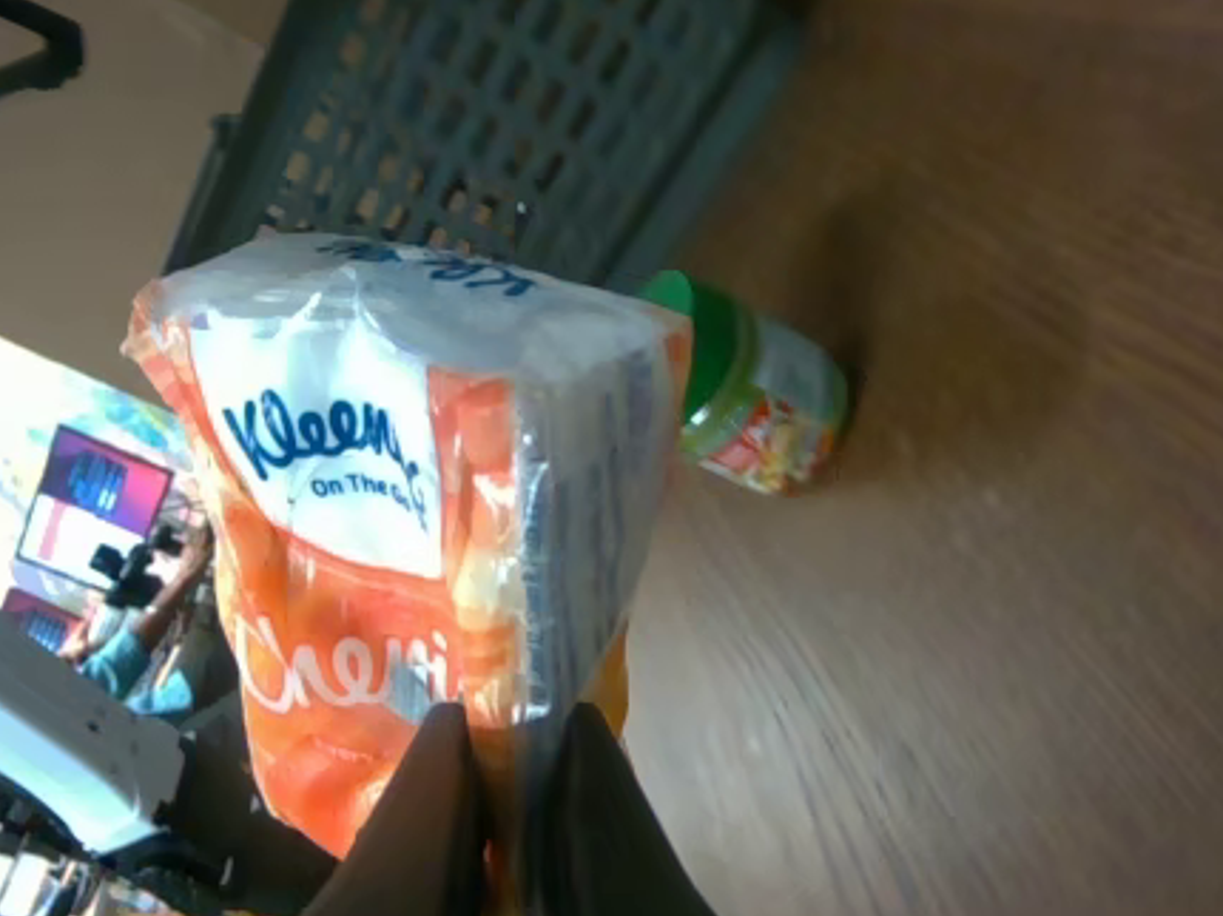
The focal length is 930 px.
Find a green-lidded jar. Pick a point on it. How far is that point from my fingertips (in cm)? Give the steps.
Where the fingertips would meet: pixel (504, 754), depth ≈ 9.5 cm
Green-lidded jar: pixel (763, 388), depth ≈ 35.3 cm
Ahead = object depth - fingertip depth = 35.3 - 9.5 = 25.8 cm
Right of the fingertips ≈ 9.8 cm
Down from the fingertips ≈ -4.5 cm
Distance = sqrt(ahead^2 + right^2 + down^2) = sqrt(25.8^2 + 9.8^2 + (-4.5)^2) = 28.0 cm
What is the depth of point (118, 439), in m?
2.72
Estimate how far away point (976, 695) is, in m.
0.27
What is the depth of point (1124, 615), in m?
0.24
